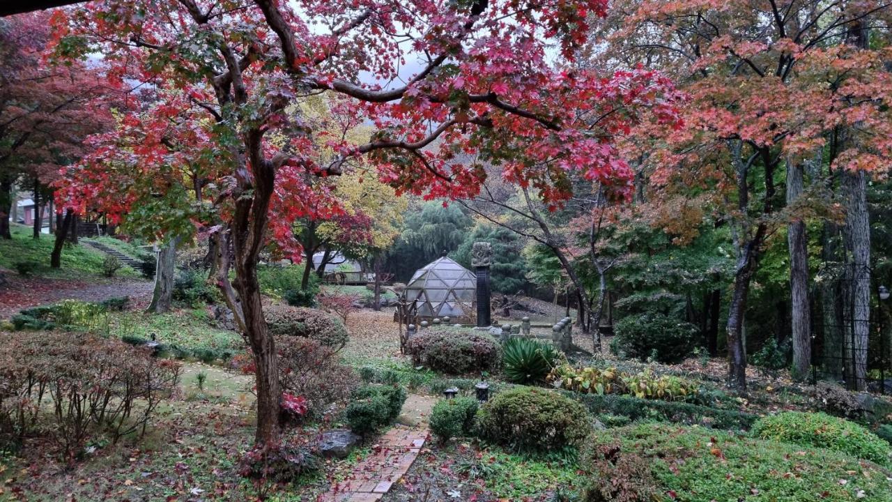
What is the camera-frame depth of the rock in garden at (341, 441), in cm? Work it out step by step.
Edge pixels: (318, 443), (356, 443)
Physical span parallel to the image plane ≈ 36.0 cm
Span in the image = 356 - 318 = 38 px
Focal length ≈ 520 px
Distance from the camera = focal length × physical span / span in the image = 520 × 36.0 / 38 = 492.6 cm
